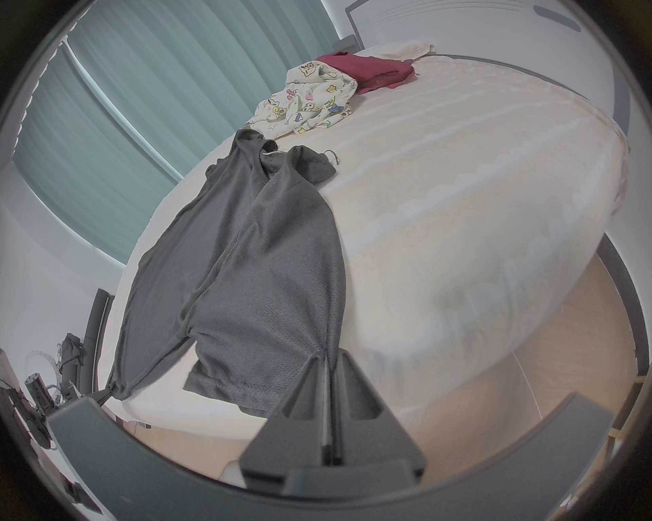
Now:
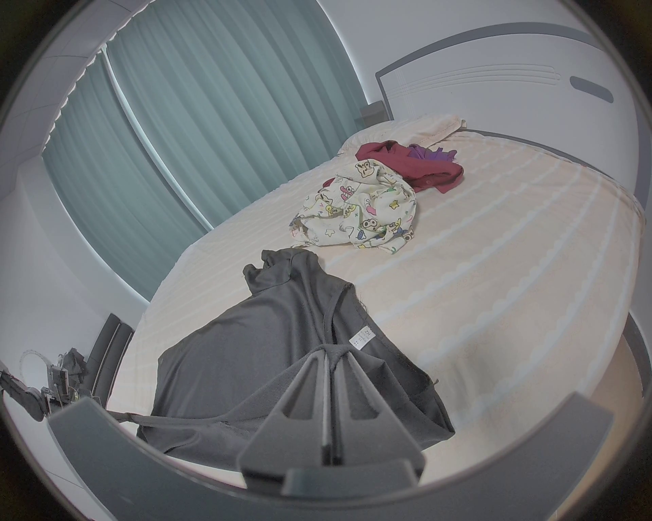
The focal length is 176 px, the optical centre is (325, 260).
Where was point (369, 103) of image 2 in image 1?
[340, 38]
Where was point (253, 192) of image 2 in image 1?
[222, 137]
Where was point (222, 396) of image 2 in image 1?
[166, 284]
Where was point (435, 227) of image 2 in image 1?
[374, 105]
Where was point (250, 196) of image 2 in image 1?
[219, 141]
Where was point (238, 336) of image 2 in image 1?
[187, 230]
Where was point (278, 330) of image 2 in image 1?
[217, 208]
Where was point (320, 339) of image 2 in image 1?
[247, 197]
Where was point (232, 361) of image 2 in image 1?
[179, 250]
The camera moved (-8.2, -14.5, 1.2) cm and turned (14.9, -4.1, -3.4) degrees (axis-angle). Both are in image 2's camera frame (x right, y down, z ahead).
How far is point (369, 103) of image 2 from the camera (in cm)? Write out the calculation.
In image 1: (340, 38)
Lens distortion: too large to triangulate
Estimated depth: about 118.8 cm
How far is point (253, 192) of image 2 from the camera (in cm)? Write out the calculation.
In image 1: (222, 137)
Lens distortion: too large to triangulate
Estimated depth: about 143.2 cm
